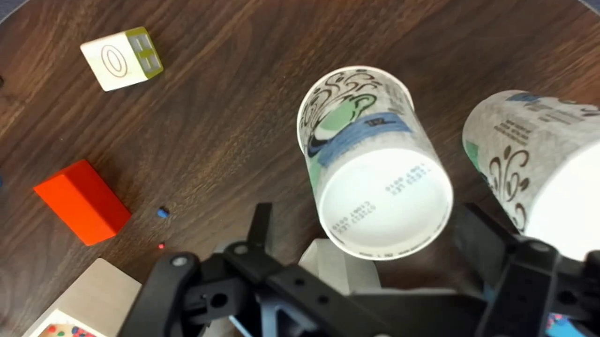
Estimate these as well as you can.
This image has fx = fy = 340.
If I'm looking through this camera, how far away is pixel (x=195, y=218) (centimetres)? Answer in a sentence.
The distance from the camera to pixel (x=195, y=218) is 30.4 cm.
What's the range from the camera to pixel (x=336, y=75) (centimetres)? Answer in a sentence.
From where the picture was taken, pixel (x=336, y=75) is about 24.0 cm away.
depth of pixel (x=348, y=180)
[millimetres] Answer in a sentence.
The range from the camera to pixel (x=348, y=180) is 152 mm.
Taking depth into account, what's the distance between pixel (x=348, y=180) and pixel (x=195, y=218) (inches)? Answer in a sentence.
The straight-line distance between pixel (x=348, y=180) and pixel (x=195, y=218) is 7.7 in.
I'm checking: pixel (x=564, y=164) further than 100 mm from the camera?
yes
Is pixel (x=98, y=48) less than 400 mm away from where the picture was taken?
yes
